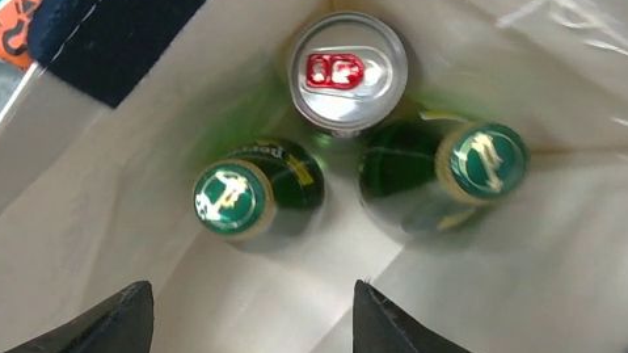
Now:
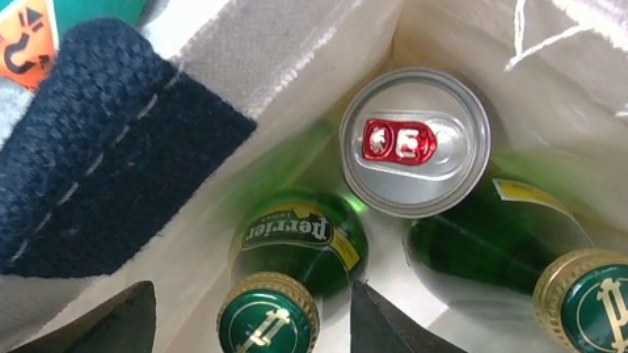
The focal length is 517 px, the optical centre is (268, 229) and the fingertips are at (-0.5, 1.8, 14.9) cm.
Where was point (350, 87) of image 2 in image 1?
[292, 30]
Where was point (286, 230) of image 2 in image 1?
[249, 150]
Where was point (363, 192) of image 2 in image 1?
[309, 114]
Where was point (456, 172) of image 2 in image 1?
[382, 93]
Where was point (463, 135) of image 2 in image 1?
[385, 63]
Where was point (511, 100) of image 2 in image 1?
[420, 30]
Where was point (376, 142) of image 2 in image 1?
[317, 72]
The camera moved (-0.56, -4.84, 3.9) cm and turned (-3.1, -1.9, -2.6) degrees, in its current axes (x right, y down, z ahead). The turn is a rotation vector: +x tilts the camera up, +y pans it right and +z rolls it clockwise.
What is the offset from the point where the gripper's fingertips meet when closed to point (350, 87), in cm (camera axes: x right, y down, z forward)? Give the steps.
Same point in image 1: (292, 30)
Lens distortion: small
Without the rotation = (292, 30) rotated by (3.1, 1.9, 2.6) degrees = (320, -2)
Parallax in y = -2 − 87 = -89 px
Pixels from centre = -2 − 229 = -231 px
Depth = (focal length × move down − pixels from centre × move ahead) ÷ parallax = (517 × (-4.84) − (-231) × 3.9) ÷ (-89) = (-2502.28 − (-900.9)) ÷ (-89) = -1601.38 ÷ (-89) = 18.0 cm
Right of the camera = (x − centre x) × depth ÷ focal length = (350 − 268) × 18.0 ÷ 517 = 2.9 cm
Down from the camera = (y − centre y) × depth ÷ focal length = (87 − 229) × 18.0 ÷ 517 = -4.9 cm
From the fingertips = (right, down, depth) − fingertips = (2.9, -4.9, 18.0) − (-0.5, 1.8, 14.9) = (3.4, -6.7, 3.1) cm
Between the fingers? no
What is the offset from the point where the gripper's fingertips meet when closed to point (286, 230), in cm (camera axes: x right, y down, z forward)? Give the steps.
Same point in image 1: (249, 150)
Lens distortion: small
Without the rotation = (249, 150) rotated by (3.1, 1.9, 2.6) degrees = (270, 121)
Parallax in y = 121 − 230 = -109 px
Pixels from centre = 121 − 229 = -108 px
Depth = (focal length × move down − pixels from centre × move ahead) ÷ parallax = (517 × (-4.84) − (-108) × 3.9) ÷ (-109) = (-2502.28 − (-421.2)) ÷ (-109) = -2081.08 ÷ (-109) = 19.1 cm
Right of the camera = (x − centre x) × depth ÷ focal length = (286 − 268) × 19.1 ÷ 517 = 0.7 cm
Down from the camera = (y − centre y) × depth ÷ focal length = (230 − 229) × 19.1 ÷ 517 = 0.0 cm
From the fingertips = (right, down, depth) − fingertips = (0.7, 0.0, 19.1) − (-0.5, 1.8, 14.9) = (1.2, -1.8, 4.2) cm
Between the fingers? no
